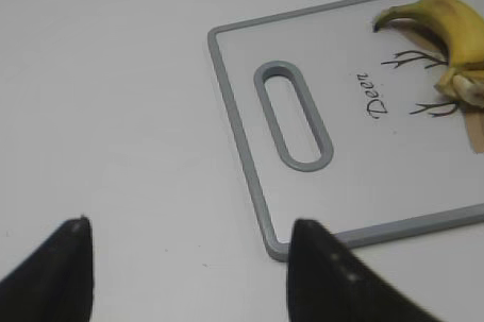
<question>How far ahead, along the approach direction, is the banana @ x=476, y=79 from the gripper fingers? Measure in mm. Digits only.</question>
<answer>274</answer>
<question>Left or right: which way must the jaws travel to line up with the banana @ x=476, y=79?</question>
<answer>right</answer>
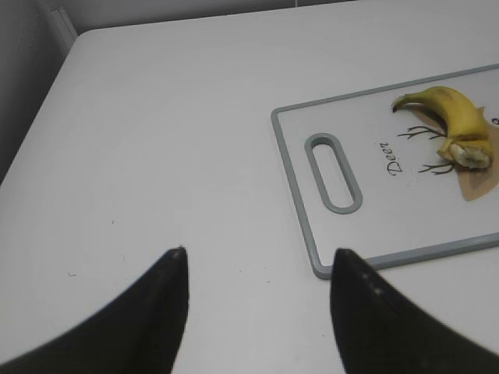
<question>How far ahead, along the approach direction, is the banana @ x=466, y=147 from the gripper fingers? Measure in mm. Digits only.</question>
<answer>274</answer>
<question>Left or right: which way must the jaws travel to line up with the banana @ x=466, y=147?</question>
<answer>right</answer>
